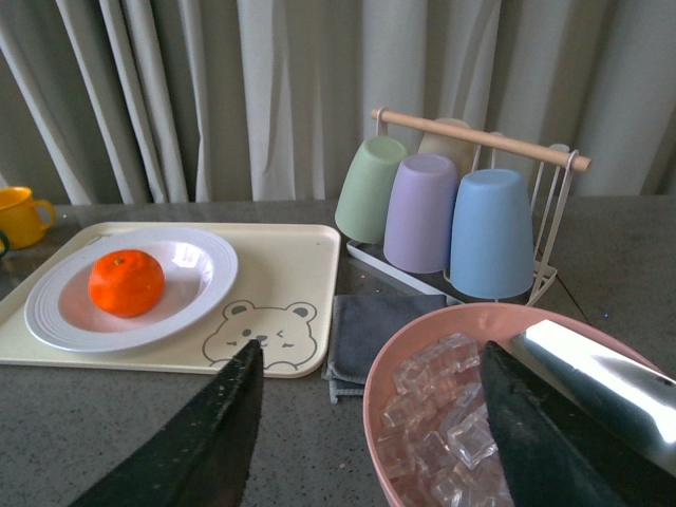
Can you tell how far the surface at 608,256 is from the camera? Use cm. About 54.6 cm.
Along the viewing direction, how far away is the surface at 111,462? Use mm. About 322 mm.
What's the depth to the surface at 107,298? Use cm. About 42.7 cm.
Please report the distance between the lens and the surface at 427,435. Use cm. About 28.1 cm.
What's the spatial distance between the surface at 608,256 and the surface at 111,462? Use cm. About 59.7 cm.
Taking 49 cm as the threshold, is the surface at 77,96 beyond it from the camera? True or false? True.
